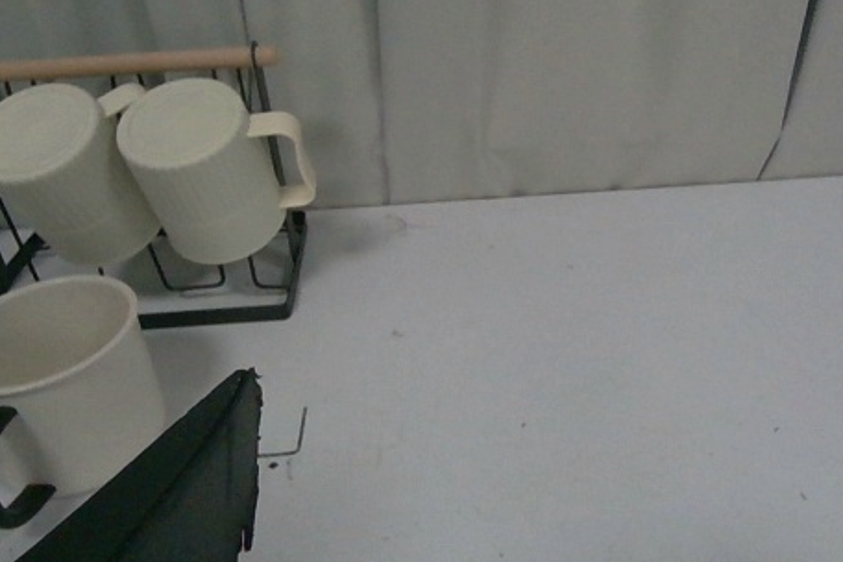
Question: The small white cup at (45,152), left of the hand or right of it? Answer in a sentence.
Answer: With the gripper as reference, the small white cup at (45,152) sits to the left.

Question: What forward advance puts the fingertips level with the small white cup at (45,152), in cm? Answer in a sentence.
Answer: Looking down the gripper's axis, the fingertips are behind the small white cup at (45,152) by 30 cm.

